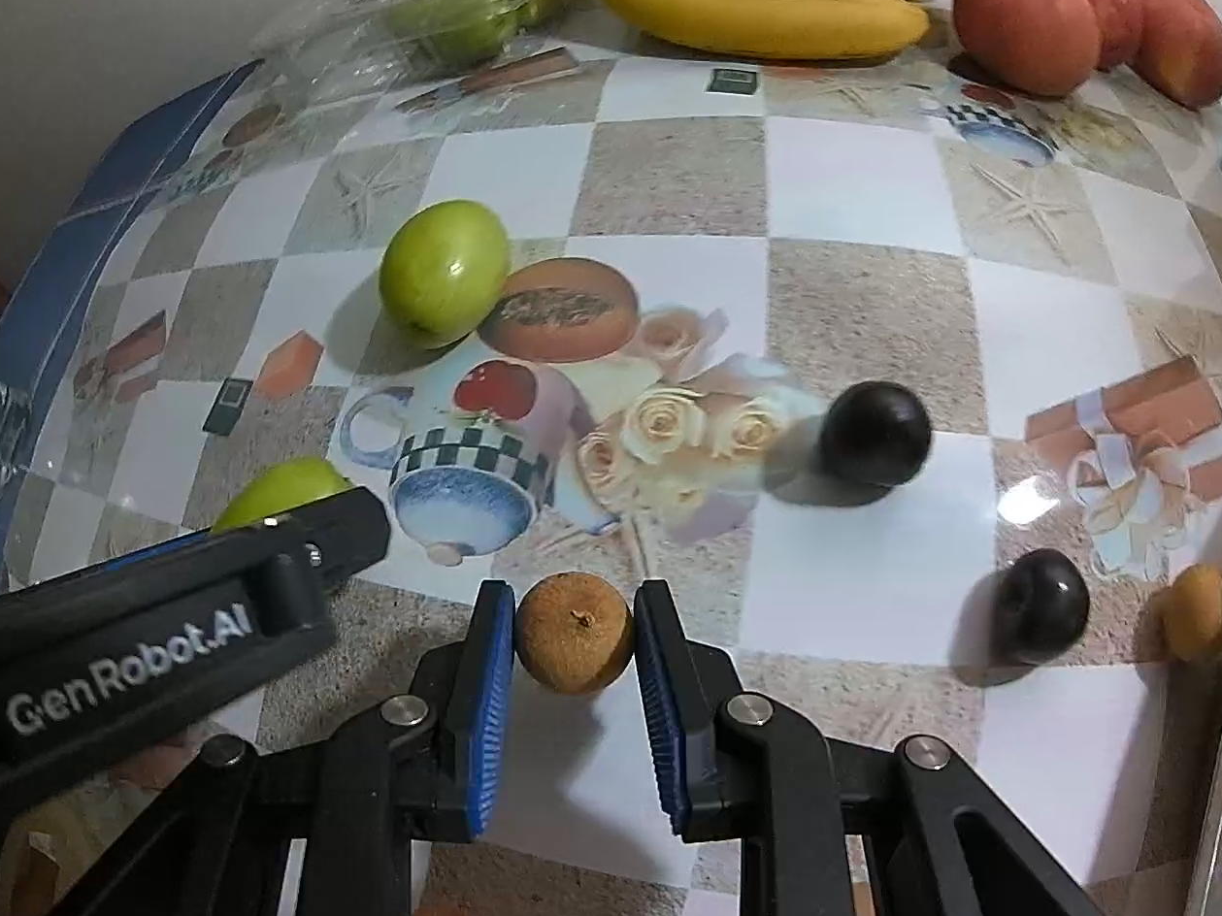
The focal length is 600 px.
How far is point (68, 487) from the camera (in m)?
0.23
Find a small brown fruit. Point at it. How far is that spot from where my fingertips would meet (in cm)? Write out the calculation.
Where the fingertips would meet: at (571, 610), depth: about 12.9 cm
Small brown fruit: at (572, 617), depth: about 11.2 cm
Forward = object depth - fingertip depth = 11.2 - 12.9 = -1.7 cm
Right of the fingertips: about 0.0 cm
Down from the fingertips: about -0.3 cm
Straight-line distance = sqrt(forward^2 + right^2 + down^2) = sqrt((-1.7)^2 + 0.0^2 + (-0.3)^2) = 1.7 cm
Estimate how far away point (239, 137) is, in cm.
31.4
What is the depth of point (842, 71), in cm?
19.8
